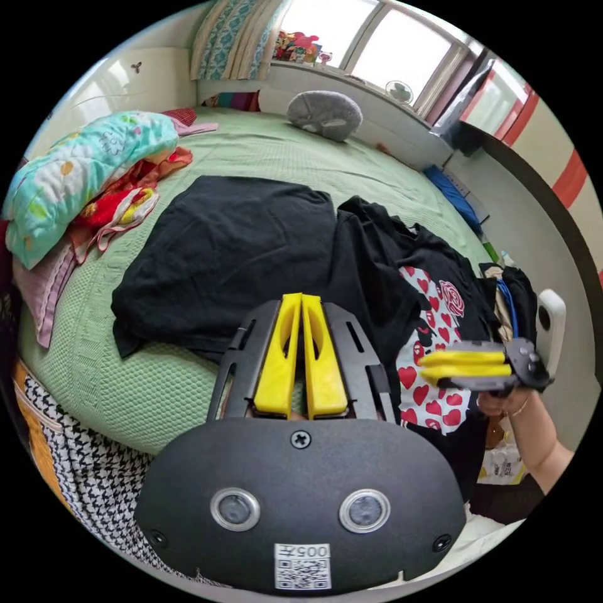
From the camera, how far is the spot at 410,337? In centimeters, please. It's about 31.8 centimeters away.
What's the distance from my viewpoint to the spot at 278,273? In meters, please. Its depth is about 0.269 meters.
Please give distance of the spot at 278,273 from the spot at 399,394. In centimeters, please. Somewhere around 29.7 centimeters.
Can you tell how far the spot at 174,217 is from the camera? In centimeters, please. The depth is 23.6 centimeters.
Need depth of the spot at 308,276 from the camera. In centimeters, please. That's 28.0 centimeters.
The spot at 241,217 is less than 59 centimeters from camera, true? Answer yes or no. Yes
